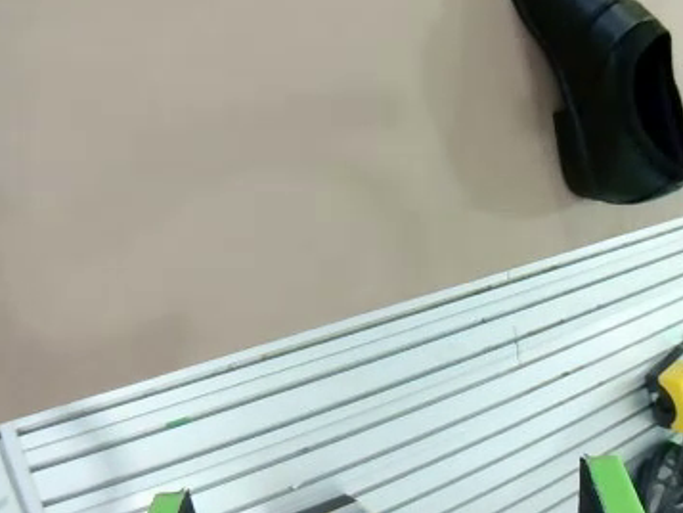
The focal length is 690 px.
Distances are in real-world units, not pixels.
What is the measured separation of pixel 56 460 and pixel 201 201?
0.255 meters

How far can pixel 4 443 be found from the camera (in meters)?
0.472

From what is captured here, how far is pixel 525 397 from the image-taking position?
27.52 inches

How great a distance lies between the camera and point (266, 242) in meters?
0.411

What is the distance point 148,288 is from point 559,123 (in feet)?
1.044

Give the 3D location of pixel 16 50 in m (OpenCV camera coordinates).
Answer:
(-0.175, -0.112, 0.336)

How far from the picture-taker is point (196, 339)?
0.395m

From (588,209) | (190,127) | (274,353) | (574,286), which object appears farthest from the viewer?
(574,286)

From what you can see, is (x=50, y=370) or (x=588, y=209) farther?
(x=588, y=209)

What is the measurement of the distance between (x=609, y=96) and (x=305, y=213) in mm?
217

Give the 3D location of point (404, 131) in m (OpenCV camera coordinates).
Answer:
(0.041, -0.082, 0.449)

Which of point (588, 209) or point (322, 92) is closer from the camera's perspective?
point (322, 92)

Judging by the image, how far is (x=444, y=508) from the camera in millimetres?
664

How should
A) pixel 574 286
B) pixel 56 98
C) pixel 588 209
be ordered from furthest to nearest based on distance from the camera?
pixel 574 286 → pixel 588 209 → pixel 56 98

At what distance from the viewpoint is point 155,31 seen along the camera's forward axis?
0.371 metres

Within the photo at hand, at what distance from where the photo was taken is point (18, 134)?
0.341 meters

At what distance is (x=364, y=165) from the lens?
43.7 cm

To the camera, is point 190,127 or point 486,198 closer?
point 190,127

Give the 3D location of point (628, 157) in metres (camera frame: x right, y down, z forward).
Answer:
(0.197, -0.070, 0.449)

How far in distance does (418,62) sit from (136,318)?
0.244 metres

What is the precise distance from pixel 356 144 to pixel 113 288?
0.566 feet

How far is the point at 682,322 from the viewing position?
815mm

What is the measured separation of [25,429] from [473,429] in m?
0.421
